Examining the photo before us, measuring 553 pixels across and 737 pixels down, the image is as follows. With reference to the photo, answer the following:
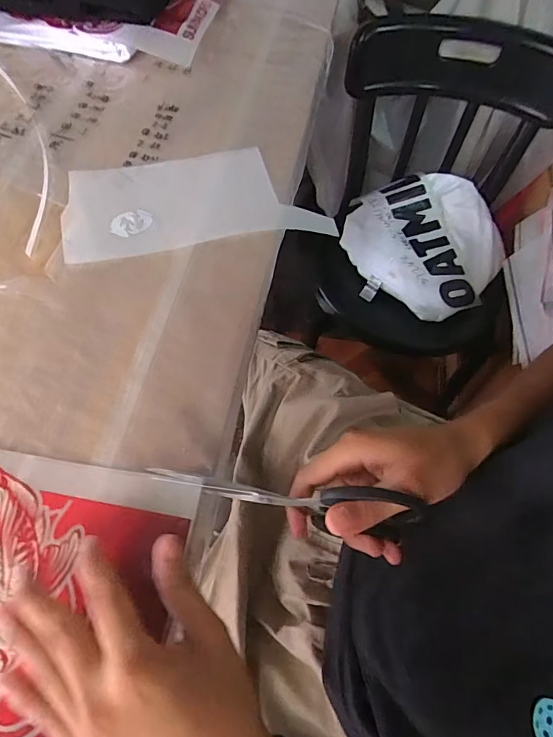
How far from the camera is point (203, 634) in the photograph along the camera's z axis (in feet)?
0.787

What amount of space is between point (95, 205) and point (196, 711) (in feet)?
1.374

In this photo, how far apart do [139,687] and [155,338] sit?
244mm

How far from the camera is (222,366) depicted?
14.24 inches

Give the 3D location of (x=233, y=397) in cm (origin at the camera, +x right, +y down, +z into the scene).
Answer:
(-3.5, 2.3, 34.8)

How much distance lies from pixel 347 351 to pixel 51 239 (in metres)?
0.870

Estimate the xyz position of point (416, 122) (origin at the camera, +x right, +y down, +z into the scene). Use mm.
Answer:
(272, -480, 847)

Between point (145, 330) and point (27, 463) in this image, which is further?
point (145, 330)

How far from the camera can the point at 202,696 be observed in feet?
0.710

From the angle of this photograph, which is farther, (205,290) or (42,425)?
(205,290)

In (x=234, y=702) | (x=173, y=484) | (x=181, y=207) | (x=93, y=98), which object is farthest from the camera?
(x=93, y=98)

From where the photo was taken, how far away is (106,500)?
1.005 ft

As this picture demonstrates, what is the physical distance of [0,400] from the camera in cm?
33.6

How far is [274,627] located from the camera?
0.474 meters

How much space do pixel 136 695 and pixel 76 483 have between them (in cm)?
15.0

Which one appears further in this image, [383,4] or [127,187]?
[383,4]

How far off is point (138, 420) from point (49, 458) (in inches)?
2.67

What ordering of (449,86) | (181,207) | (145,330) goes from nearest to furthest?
(145,330) < (181,207) < (449,86)

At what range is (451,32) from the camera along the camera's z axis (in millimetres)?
712

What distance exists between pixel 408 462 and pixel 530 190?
0.836 m

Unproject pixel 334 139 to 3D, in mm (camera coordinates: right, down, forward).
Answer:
(119, -469, 890)

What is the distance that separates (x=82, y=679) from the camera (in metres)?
0.214

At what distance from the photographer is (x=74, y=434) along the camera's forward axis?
0.328 m
